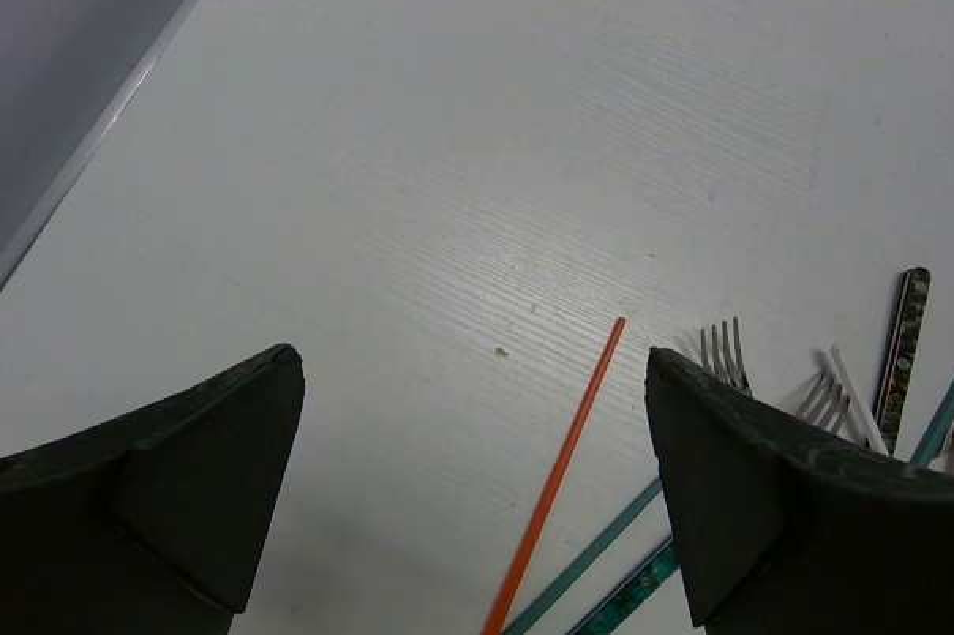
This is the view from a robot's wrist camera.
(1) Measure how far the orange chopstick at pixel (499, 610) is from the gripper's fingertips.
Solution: It measures 21.4 cm.
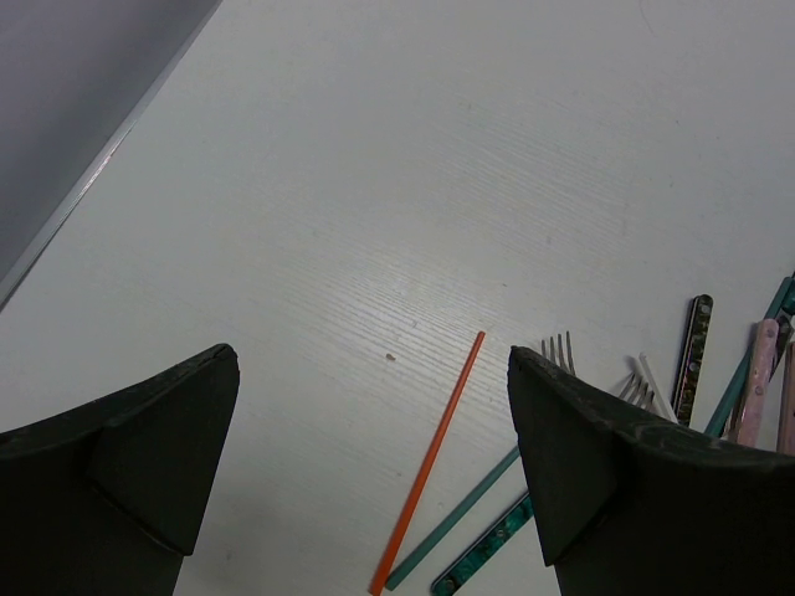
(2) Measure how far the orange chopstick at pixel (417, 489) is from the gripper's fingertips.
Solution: It measures 20.8 cm.
